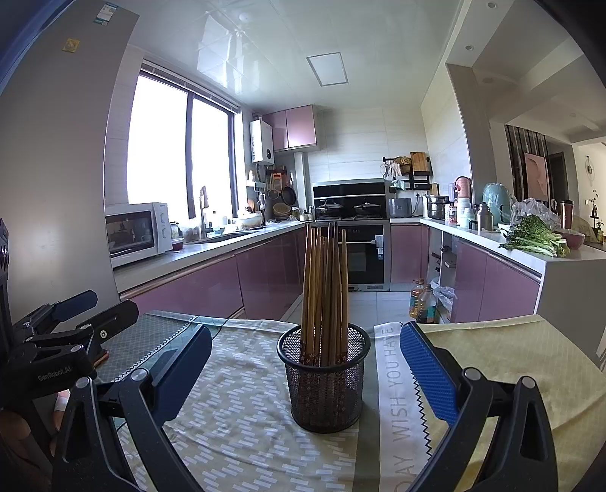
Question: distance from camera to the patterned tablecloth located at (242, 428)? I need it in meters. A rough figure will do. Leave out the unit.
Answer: 0.2

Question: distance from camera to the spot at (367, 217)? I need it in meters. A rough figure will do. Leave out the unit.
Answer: 2.4

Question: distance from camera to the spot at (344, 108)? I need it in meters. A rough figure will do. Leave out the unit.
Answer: 2.5

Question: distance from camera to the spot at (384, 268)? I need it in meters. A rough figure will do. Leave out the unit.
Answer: 2.4

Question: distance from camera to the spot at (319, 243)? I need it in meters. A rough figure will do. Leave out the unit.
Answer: 0.3

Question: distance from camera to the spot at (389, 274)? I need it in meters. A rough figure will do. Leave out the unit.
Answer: 2.4

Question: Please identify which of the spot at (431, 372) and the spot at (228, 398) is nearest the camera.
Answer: spot at (431, 372)

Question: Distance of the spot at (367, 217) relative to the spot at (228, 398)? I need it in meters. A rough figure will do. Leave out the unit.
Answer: 2.4

